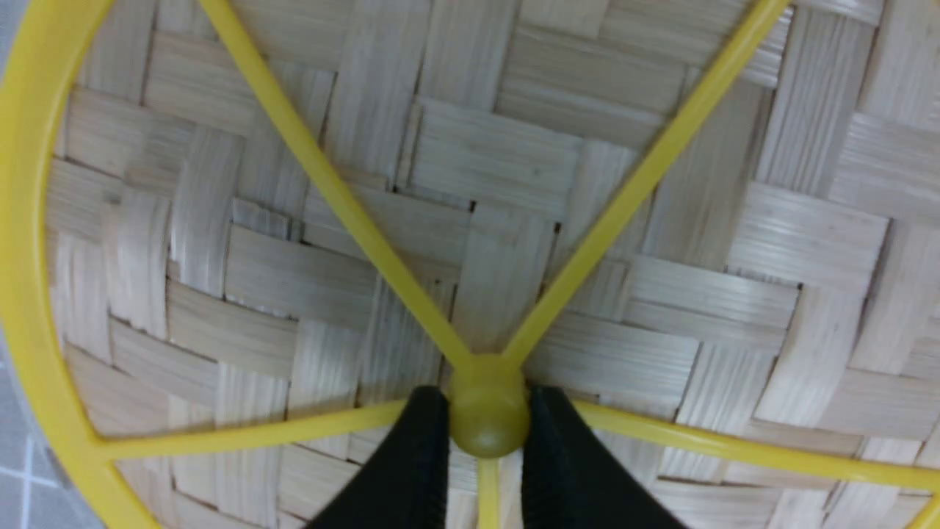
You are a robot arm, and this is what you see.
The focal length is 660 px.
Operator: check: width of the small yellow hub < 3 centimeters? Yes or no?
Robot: yes
